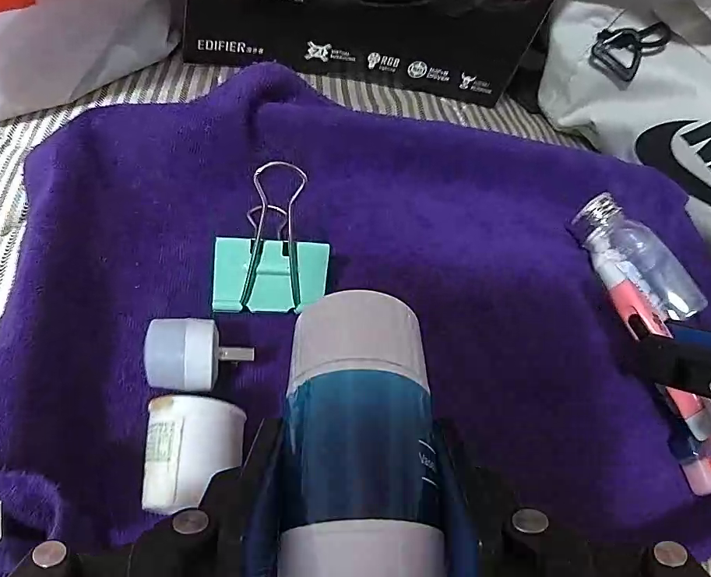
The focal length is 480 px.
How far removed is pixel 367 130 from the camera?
0.20 m

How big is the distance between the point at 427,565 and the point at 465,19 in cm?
27.4

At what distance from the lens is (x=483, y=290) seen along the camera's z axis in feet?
0.67

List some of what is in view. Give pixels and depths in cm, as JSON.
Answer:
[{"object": "white jar", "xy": [187, 455], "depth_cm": 11.5}, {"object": "green binder clip", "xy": [272, 276], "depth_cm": 16.8}, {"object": "grey plug adapter", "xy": [183, 353], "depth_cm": 13.4}, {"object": "purple towel", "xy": [444, 205], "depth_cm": 22.6}]

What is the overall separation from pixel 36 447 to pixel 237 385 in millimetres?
71

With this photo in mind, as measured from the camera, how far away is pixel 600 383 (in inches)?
7.65

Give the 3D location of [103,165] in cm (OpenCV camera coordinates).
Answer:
(-9.9, -4.9, 16.5)

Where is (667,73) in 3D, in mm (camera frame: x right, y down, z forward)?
(196, -139, 233)

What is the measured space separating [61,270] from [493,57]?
0.27 metres

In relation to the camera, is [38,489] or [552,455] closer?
[38,489]

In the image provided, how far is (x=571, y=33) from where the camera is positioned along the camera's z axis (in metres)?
0.26

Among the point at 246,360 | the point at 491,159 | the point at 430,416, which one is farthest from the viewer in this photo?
the point at 491,159

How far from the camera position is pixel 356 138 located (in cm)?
20.2

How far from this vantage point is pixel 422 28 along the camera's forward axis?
25.0cm

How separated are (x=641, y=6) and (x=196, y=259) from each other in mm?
299

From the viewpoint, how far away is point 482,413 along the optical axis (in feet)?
0.56

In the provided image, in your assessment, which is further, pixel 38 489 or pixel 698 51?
pixel 698 51

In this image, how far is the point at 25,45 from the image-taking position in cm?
15.6
